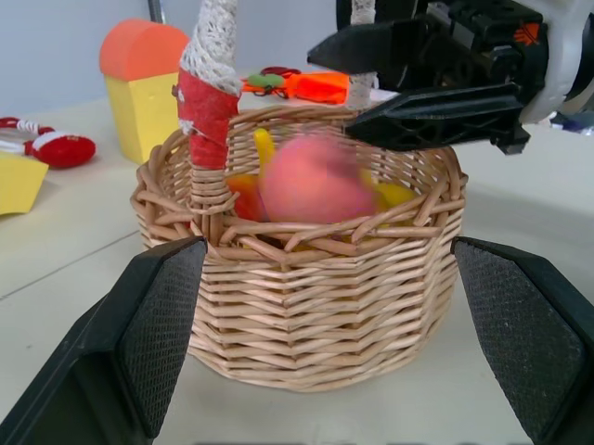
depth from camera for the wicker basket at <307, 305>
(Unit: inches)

6.4

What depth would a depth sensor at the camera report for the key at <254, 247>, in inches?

not found

